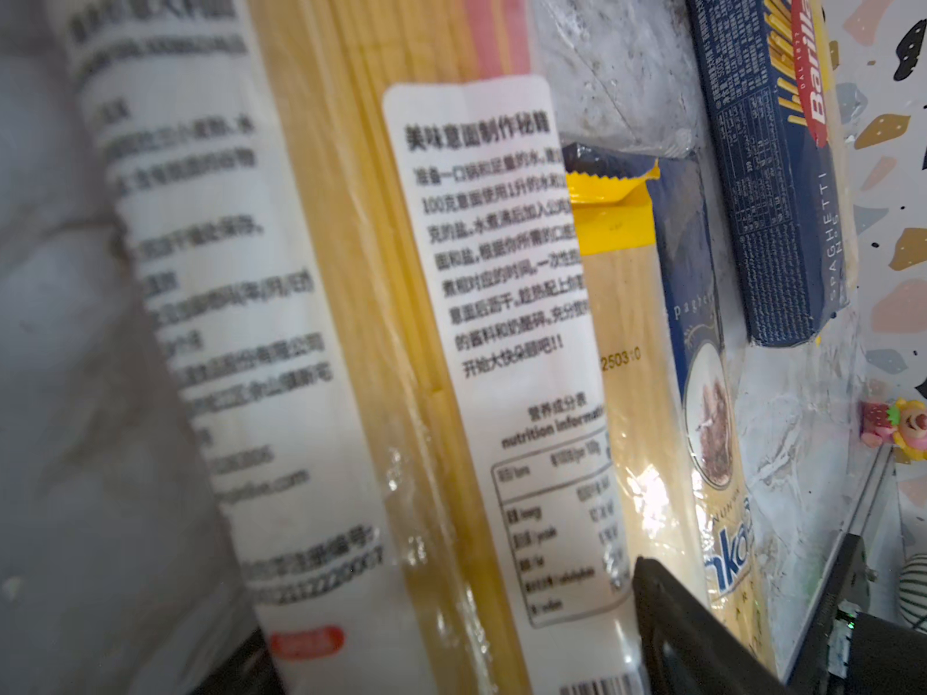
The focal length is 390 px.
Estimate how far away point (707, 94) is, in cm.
21.8
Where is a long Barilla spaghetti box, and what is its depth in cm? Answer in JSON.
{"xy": [764, 56], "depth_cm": 19.5}
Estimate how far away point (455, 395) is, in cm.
6.7
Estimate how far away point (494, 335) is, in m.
0.069
